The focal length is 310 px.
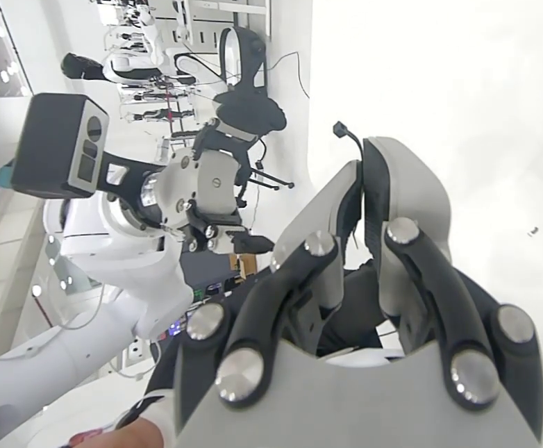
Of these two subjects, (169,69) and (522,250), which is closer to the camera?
(522,250)

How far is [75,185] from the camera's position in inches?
9.93

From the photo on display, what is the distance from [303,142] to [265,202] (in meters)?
1.55

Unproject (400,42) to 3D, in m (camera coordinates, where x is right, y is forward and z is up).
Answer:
(0.147, 0.309, 0.213)

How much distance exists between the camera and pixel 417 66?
0.29 metres

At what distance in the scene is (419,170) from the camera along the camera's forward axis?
0.305 ft

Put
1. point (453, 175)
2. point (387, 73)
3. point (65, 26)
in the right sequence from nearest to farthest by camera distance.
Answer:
point (453, 175) < point (387, 73) < point (65, 26)

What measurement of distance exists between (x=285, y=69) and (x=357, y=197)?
2.57m

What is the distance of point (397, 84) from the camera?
0.33m

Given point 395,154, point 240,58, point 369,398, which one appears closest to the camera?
point 369,398

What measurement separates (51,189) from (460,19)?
34.7 centimetres

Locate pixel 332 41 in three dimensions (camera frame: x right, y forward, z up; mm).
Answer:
(92, 452, 296)

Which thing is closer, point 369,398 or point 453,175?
point 369,398

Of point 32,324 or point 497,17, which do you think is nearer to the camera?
point 497,17

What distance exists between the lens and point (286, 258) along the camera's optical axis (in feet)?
0.30

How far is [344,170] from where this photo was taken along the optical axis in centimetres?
11.2

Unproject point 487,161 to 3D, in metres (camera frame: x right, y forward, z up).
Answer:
(0.200, 0.244, 0.054)

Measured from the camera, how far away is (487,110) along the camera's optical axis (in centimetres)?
22.8

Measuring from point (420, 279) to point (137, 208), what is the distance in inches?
11.85

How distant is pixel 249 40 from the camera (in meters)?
2.58

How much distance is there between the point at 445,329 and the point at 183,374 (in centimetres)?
5.4

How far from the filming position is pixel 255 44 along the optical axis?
260.6cm
